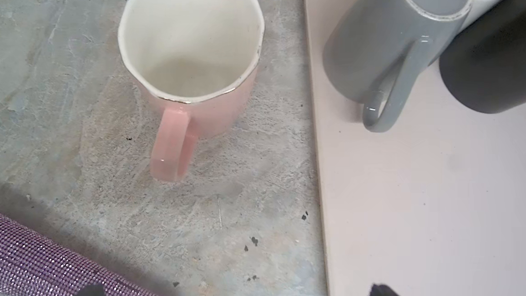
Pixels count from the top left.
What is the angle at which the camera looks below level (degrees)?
75 deg
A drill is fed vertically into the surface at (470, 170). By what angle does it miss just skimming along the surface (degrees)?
89 deg
